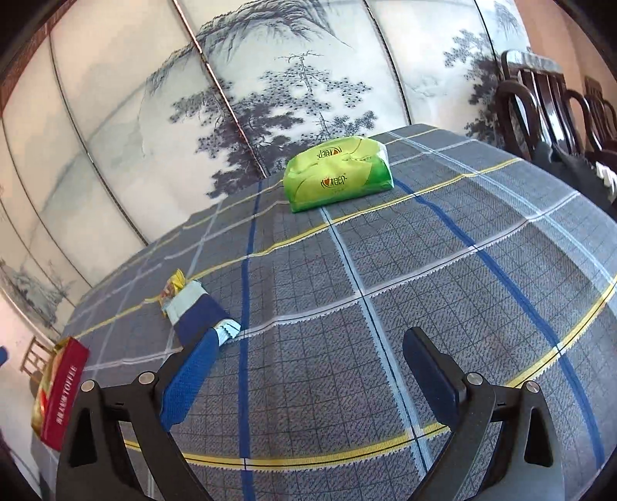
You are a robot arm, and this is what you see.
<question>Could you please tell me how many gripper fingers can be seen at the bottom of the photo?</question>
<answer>Two gripper fingers</answer>
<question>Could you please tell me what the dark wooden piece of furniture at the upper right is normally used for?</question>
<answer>Sitting on</answer>
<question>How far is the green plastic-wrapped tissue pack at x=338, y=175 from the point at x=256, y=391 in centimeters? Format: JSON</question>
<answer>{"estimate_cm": 23.9}</answer>
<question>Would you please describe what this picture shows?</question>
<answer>A robot gripper is over a table with a checked cloth, which holds a green plastic-wrapped pack, a small blue and white packet and a red box, with painted trees on the panels behind.</answer>
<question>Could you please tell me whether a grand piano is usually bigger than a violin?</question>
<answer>Yes, a grand piano is much bigger than a violin.</answer>
